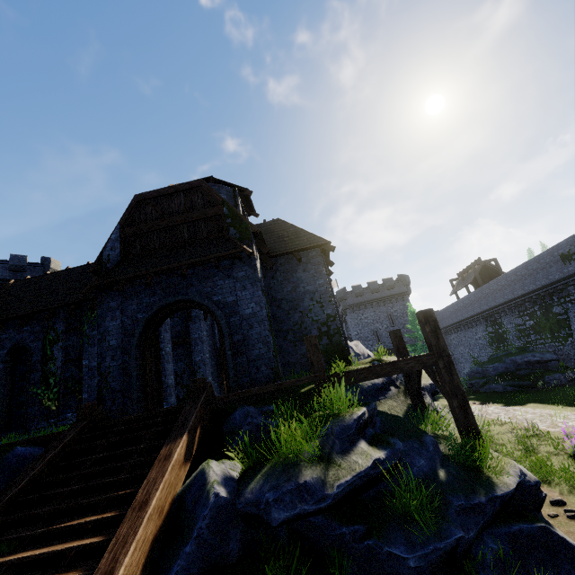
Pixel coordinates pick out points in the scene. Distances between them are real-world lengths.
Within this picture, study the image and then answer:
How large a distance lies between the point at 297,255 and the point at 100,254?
8361 mm

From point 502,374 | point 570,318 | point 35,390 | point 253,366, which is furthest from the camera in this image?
point 502,374

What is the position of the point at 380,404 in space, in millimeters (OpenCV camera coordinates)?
(3017, 3804, 9328)

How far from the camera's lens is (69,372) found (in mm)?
13547

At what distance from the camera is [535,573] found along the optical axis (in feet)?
15.1

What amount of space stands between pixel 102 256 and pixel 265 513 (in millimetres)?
11446

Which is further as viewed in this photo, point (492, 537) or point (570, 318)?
point (570, 318)

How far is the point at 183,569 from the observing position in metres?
3.76

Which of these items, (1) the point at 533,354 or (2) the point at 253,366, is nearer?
(2) the point at 253,366

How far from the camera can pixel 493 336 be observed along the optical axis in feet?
111

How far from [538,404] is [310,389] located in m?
16.9

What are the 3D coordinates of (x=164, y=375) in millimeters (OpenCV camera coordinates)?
(-5559, 4011, 13031)

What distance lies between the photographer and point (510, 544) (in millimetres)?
4672

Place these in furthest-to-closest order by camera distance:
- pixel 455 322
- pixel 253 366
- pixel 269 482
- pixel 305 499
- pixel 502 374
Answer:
pixel 455 322, pixel 502 374, pixel 253 366, pixel 269 482, pixel 305 499

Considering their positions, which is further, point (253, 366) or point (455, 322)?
point (455, 322)

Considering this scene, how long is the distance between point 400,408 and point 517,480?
402cm

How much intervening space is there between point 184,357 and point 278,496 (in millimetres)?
16191

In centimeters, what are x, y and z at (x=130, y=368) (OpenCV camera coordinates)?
(-559, 290, 1026)

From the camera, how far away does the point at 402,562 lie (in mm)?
3934

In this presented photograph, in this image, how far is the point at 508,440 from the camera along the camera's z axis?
11.8 meters

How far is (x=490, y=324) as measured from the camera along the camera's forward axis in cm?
3369

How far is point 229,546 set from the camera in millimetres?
4137

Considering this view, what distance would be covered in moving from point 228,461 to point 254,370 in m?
4.55
